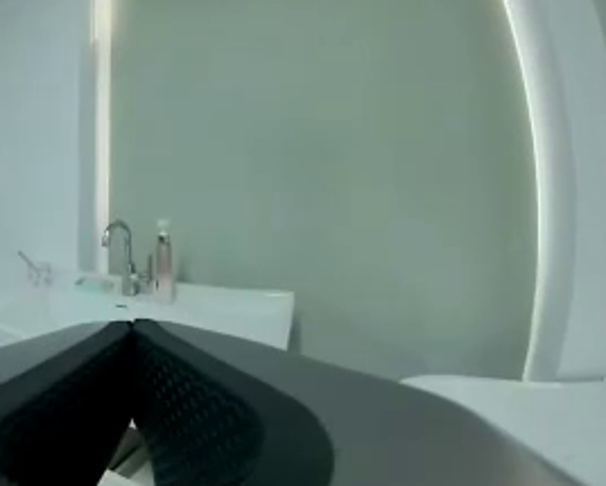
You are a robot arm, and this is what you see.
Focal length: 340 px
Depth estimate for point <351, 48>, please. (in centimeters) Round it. Somewhere near 110 centimeters.
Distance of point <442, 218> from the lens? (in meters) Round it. Looks like 1.17 meters.
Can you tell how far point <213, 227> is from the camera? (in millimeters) Estimated at 1221 millimeters.
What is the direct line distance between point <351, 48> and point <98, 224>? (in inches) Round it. It's about 46 inches.
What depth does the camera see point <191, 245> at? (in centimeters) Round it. Roughly 124 centimeters from the viewpoint.
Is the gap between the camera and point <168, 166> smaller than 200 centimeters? yes
